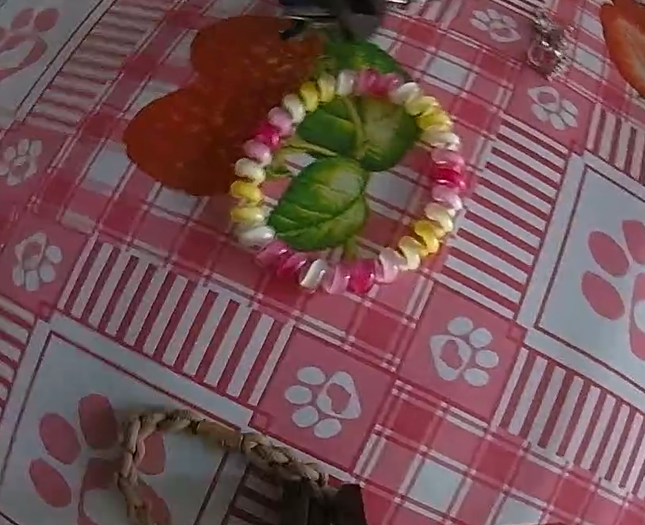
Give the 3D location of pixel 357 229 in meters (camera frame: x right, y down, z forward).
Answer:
(0.010, -0.010, 0.142)

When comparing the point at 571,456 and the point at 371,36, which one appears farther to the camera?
the point at 371,36

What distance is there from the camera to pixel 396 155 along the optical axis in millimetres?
148

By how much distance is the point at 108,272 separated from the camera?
138 mm

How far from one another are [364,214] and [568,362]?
7.6 cm

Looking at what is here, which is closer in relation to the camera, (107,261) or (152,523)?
(152,523)

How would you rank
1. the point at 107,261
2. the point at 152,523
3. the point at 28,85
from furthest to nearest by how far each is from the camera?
the point at 28,85 > the point at 107,261 > the point at 152,523

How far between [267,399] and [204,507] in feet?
0.117

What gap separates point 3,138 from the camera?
0.154 m

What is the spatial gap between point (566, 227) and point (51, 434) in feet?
0.571

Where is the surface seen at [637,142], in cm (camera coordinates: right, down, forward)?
(12.0, -5.4, 15.8)

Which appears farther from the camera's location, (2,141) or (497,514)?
(2,141)

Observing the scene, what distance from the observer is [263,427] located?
126mm

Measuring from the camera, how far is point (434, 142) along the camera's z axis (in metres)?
0.148

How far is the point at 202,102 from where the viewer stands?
0.155 m

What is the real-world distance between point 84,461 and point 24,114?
0.129 m

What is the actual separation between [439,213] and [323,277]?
39mm

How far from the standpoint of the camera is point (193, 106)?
0.509 feet

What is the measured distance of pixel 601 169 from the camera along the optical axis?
15.3cm

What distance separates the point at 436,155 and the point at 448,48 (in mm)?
51

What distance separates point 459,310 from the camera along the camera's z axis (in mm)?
136

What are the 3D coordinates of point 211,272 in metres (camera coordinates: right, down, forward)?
(-0.032, 0.002, 0.138)

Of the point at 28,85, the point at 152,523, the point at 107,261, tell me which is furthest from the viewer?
the point at 28,85
